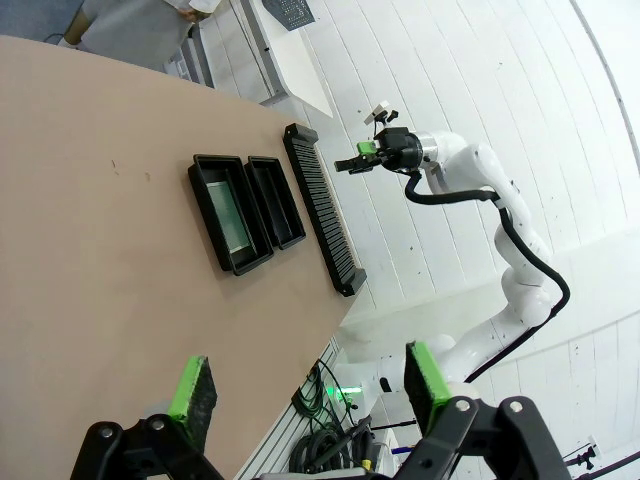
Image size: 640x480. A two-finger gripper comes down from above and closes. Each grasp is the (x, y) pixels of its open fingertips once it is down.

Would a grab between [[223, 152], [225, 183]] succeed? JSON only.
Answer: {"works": true}

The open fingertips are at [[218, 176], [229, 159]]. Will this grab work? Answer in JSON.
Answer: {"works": false, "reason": "slips"}

